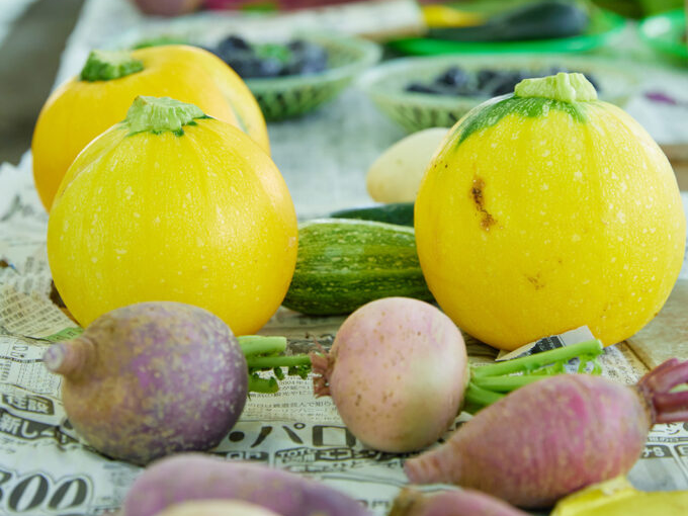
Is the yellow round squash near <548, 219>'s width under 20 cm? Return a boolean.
True

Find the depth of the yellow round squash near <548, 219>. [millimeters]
About 651 mm from the camera.

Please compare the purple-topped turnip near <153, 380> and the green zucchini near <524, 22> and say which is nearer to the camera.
The purple-topped turnip is closer to the camera.

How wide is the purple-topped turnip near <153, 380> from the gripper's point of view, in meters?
About 0.079 m, judging by the image.

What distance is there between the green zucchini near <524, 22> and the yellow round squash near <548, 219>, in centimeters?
Best guess: 57.4 cm.

